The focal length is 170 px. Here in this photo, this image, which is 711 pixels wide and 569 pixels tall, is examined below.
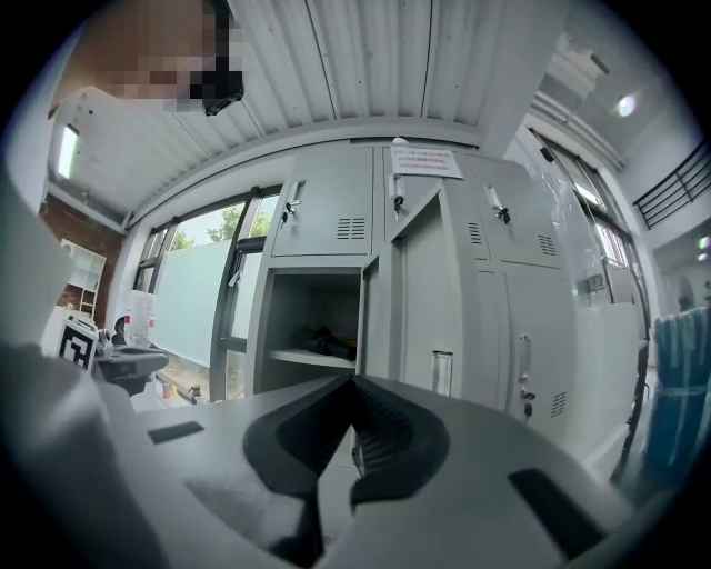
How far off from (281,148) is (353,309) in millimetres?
1536

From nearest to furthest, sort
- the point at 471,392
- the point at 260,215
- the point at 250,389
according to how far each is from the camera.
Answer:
the point at 471,392 → the point at 250,389 → the point at 260,215

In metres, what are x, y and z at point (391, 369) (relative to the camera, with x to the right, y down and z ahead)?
(0.042, 0.100, 0.190)

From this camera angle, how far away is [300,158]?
502 mm

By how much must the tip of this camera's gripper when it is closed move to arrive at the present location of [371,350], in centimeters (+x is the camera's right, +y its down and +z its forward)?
(3.3, 5.9, 17.9)

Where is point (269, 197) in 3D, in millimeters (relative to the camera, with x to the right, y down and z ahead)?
(-882, -912, 1471)

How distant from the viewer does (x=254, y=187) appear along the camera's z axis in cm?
143.1

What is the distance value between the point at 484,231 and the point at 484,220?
0.037 m

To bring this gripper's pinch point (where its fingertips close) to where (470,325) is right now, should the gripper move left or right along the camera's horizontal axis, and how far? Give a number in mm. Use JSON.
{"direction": "right", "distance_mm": 85}

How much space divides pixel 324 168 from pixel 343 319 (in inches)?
23.25

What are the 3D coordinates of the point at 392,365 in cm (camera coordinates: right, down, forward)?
(4.4, 9.4, 19.2)

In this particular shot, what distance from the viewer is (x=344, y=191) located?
43.0 cm

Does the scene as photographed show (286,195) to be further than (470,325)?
Yes

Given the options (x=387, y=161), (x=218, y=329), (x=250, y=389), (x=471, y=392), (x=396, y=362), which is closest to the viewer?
(x=471, y=392)

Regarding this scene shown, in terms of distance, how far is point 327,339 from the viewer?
1.402 feet

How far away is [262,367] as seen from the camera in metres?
0.357

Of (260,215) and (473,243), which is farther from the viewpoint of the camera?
(260,215)

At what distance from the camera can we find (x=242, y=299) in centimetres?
120.0

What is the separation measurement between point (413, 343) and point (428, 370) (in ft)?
0.123

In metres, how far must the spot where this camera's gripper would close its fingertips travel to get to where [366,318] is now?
0.229

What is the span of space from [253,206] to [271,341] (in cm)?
159.0

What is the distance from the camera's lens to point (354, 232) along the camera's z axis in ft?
1.284

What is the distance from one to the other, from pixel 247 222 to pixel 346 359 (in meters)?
1.592

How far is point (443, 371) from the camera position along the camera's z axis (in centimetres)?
12.0

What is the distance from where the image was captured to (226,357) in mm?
1114

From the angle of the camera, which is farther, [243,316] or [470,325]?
[243,316]

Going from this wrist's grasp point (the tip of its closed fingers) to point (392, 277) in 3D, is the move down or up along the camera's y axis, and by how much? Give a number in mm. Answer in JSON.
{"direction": "up", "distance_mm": 67}
